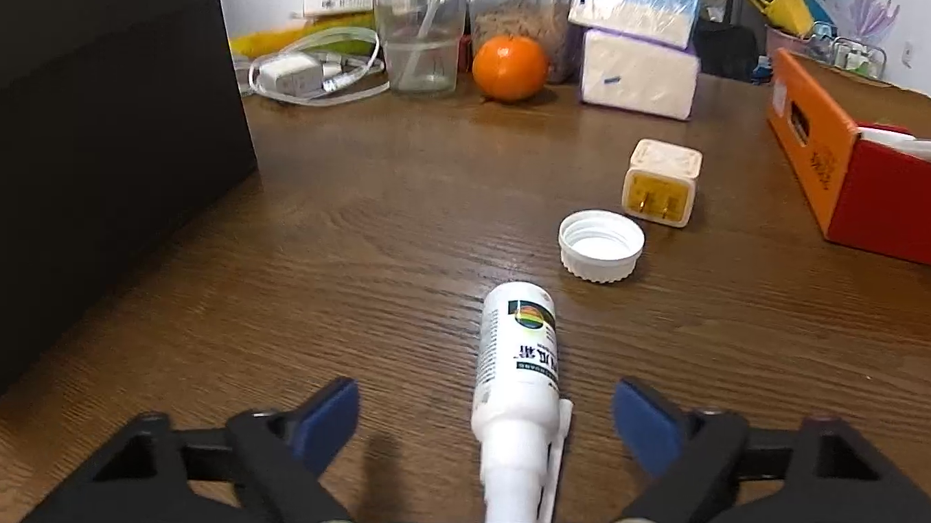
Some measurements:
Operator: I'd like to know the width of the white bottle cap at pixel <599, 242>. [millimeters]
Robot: about 39 millimetres
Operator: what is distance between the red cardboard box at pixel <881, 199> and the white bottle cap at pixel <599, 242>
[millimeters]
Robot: about 179 millimetres
